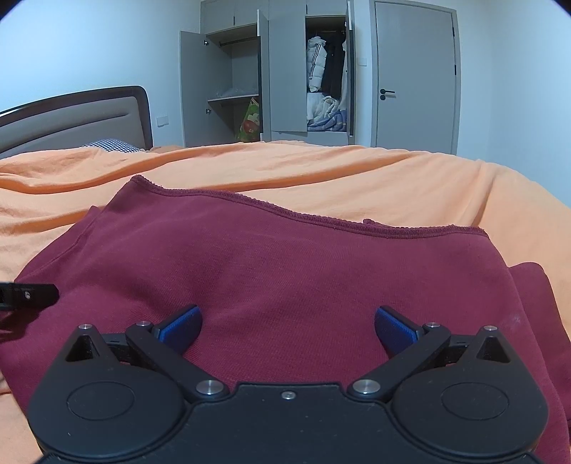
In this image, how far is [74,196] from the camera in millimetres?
399

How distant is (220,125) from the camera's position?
10.182ft

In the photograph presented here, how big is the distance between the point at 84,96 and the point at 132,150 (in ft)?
2.128

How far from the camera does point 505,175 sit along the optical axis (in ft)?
1.385

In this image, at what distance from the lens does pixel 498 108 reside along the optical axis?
1657 mm

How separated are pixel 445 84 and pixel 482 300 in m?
2.754

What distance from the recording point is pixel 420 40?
1.766m

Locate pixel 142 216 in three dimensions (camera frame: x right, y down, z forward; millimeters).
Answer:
(-145, -30, 234)

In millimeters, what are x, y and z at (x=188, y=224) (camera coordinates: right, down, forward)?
(-82, -19, 208)

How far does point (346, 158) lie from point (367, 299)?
0.445 meters

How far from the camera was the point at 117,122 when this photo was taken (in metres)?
1.558

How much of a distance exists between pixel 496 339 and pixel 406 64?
2.817 metres

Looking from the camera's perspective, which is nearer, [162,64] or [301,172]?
[301,172]

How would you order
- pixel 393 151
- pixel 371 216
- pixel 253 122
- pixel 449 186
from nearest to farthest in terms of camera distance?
pixel 371 216 < pixel 449 186 < pixel 393 151 < pixel 253 122

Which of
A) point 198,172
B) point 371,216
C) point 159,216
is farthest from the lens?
point 198,172

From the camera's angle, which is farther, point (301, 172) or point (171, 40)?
point (171, 40)

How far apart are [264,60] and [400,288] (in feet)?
8.939

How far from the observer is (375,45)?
1948 mm

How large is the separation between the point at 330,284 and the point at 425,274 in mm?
74

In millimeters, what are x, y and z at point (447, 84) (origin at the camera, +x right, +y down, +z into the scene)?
(1534, -1585, 1888)

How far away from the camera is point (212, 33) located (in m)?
2.293

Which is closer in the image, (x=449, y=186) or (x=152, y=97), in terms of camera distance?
(x=449, y=186)

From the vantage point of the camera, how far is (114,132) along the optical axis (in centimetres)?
155.4
